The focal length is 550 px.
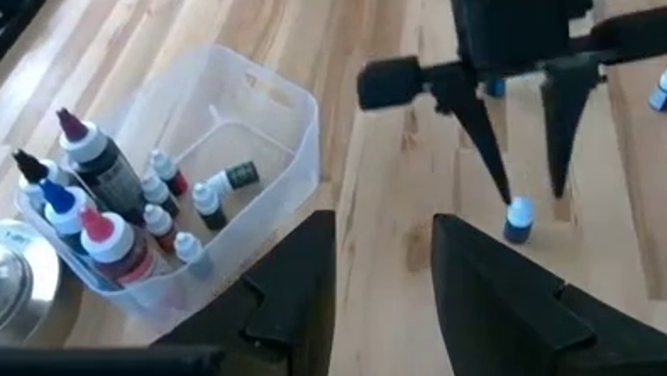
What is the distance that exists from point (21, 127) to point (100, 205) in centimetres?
21.3

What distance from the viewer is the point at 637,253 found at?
0.40m

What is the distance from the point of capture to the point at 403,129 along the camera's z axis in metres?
0.49

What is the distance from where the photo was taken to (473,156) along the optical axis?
18.25 inches

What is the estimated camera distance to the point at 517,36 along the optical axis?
27.6 cm

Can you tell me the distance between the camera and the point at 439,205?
0.44 metres

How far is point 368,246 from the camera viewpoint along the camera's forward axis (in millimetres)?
427

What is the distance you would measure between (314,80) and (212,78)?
0.11 m

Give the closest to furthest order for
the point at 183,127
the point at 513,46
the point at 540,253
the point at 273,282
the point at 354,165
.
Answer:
the point at 273,282
the point at 513,46
the point at 540,253
the point at 354,165
the point at 183,127

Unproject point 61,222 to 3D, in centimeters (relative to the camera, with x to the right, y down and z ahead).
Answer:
(-16.7, 2.1, 34.0)

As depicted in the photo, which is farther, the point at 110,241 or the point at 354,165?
the point at 354,165

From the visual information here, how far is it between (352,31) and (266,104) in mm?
132

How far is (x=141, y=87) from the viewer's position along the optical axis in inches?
22.15

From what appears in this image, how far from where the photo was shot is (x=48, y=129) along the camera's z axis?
1.773ft

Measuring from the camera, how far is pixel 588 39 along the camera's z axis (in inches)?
12.13

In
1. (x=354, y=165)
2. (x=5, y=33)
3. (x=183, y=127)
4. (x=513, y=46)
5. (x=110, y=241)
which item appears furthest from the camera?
(x=5, y=33)

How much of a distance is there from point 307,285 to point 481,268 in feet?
0.09

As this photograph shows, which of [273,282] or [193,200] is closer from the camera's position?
[273,282]

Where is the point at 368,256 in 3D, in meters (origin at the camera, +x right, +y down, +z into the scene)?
(0.027, 0.052, 0.423)

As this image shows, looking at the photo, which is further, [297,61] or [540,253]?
[297,61]

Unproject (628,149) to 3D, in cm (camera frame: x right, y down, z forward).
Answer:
(24.7, -3.2, 45.1)

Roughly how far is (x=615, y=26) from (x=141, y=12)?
20.81 inches

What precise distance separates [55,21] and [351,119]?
1.333 ft
